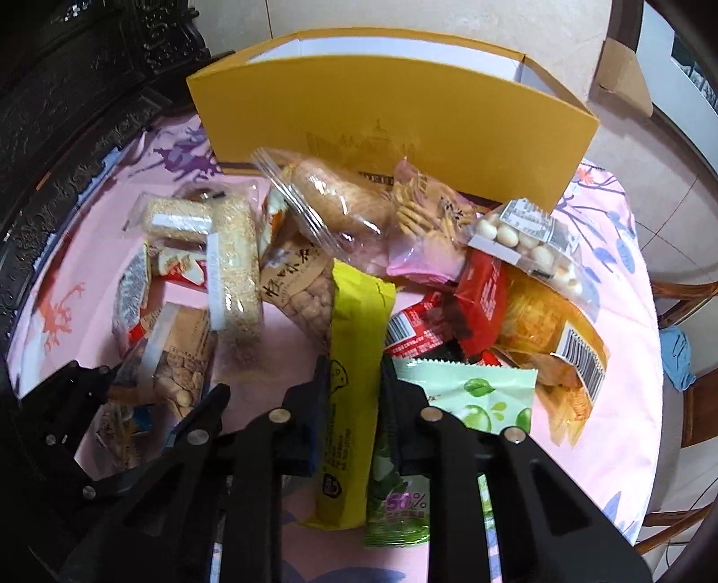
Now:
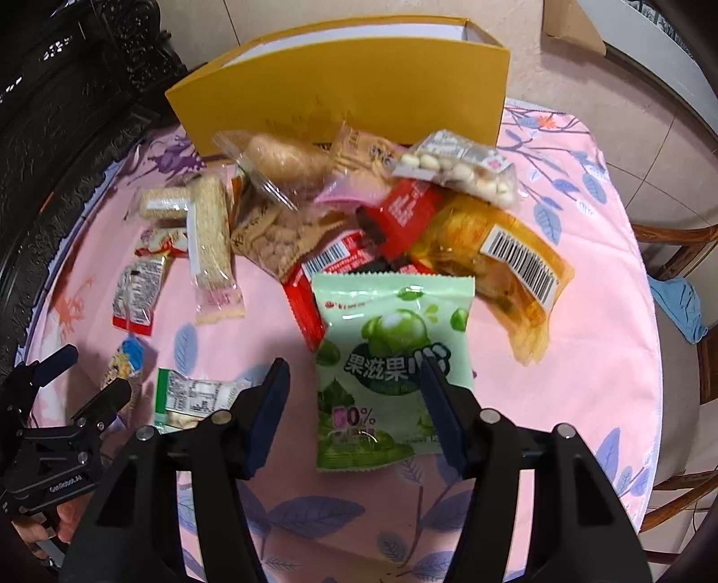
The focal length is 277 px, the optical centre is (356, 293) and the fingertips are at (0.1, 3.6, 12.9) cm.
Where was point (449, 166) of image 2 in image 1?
[528, 246]
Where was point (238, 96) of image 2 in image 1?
[277, 99]
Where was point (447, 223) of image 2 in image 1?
[521, 313]
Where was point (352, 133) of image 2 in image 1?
[421, 178]
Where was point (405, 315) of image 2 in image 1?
[472, 411]
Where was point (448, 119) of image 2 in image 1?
[518, 176]
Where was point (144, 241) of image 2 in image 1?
[145, 258]
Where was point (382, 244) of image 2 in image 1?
[466, 339]
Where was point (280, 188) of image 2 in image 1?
[335, 236]
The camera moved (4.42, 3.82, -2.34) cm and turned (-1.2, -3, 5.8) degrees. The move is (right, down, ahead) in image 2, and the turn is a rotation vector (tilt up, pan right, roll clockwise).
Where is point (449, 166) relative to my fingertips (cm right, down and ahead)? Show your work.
Same point in image 1: (528, 246)
Lens distortion: too large to triangulate
Estimated depth ≈ 14.2 cm
Right of the camera ≈ 5.4 cm
Down from the camera ≈ -7.4 cm
From the fingertips = (right, down, depth) − fingertips = (5.4, -7.4, 14.2) − (0.1, 3.6, 12.9) = (5.3, -11.0, 1.3) cm
Is that point where the fingertips would close? no
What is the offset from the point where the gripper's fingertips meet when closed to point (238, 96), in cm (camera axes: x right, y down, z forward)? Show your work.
Same point in image 1: (277, 99)
Lens distortion: too large to triangulate
Estimated depth ≈ 18.8 cm
Right of the camera ≈ -10.9 cm
Down from the camera ≈ -18.2 cm
From the fingertips = (right, down, depth) − fingertips = (-10.9, -18.2, 18.8) − (0.1, 3.6, 12.9) = (-11.0, -21.8, 5.9) cm
Is that point where the fingertips would close? no
